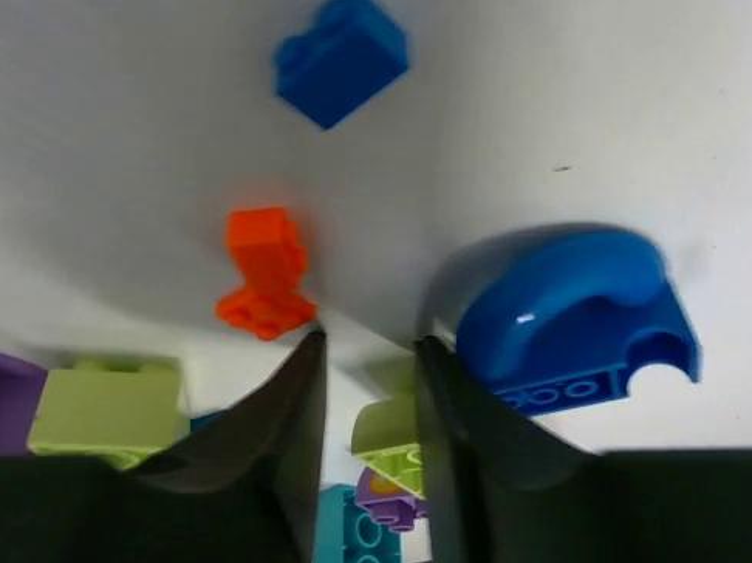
Please find the distance between the larger lime green block near (110, 409) and the gripper's fingertips. Answer: 6.4 centimeters
how far r the fingers from the lime green brick near (386, 432) Answer: 2.3 centimeters
Please tell me the depth of the tiny blue lego near (350, 56) as seen from the camera. Answer: 7.6 centimeters
